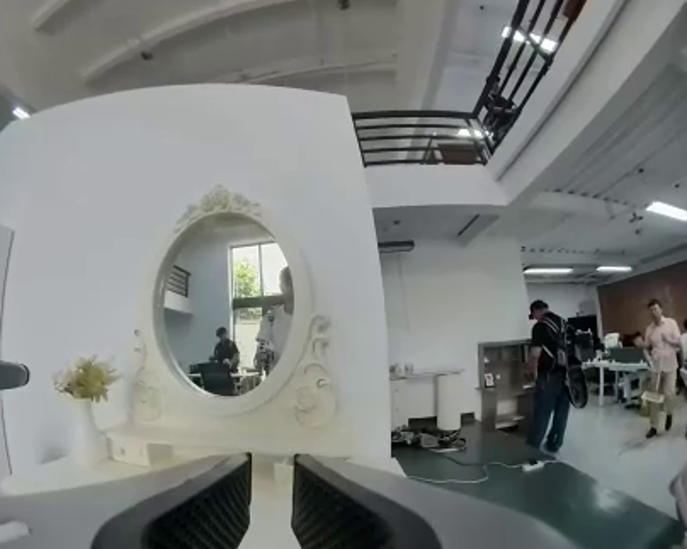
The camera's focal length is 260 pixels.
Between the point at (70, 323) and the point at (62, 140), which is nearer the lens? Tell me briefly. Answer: The closer one is the point at (70, 323).
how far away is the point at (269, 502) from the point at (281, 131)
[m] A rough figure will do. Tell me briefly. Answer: My estimate is 1.10 metres.
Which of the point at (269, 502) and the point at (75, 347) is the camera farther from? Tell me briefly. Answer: My answer is the point at (75, 347).
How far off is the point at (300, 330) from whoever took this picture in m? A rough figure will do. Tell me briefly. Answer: About 0.67 metres.
